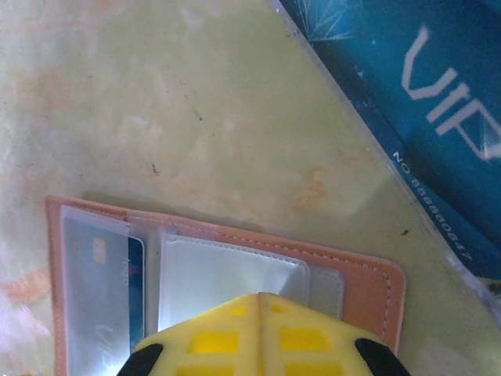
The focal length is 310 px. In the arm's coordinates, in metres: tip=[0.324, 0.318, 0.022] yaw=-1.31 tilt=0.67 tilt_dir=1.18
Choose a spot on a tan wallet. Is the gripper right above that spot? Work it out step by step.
Tan wallet: at (374, 281)
Spot straight below the gripper: (270, 299)
Offset right in the picture: about 0.032 m
Offset up in the picture: about 0.011 m
Picture right, in the arm's axes = (cos(yaw), sin(yaw)) = (cos(-1.31), sin(-1.31)) = (0.258, -0.966)
Picture up, in the arm's axes = (-sin(yaw), cos(yaw)) = (0.966, 0.258)
Move = offset right * picture right + offset up * picture up = 0.032 * (0.258, -0.966) + 0.011 * (0.966, 0.258) = (0.019, -0.028) m
New position = tip + move = (0.324, 0.318) + (0.019, -0.028) = (0.343, 0.290) m
Length of the move = sqrt(0.019^2 + (-0.028)^2) = 0.034 m
Lined up (within 0.02 m)? 0.034 >= 0.02, so no
